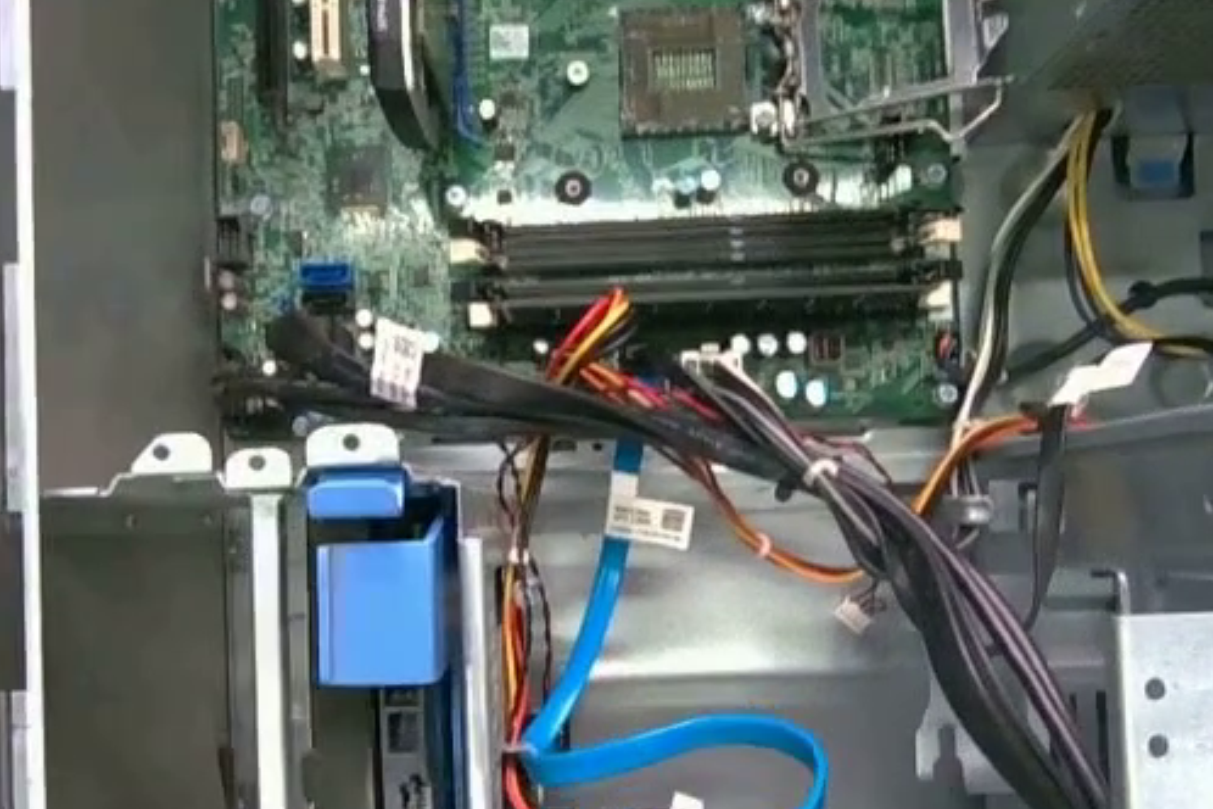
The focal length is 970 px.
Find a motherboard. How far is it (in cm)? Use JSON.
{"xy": [505, 108], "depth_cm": 32.1}
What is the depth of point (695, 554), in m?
0.331
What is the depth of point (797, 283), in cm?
30.3
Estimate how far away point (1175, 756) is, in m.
0.167
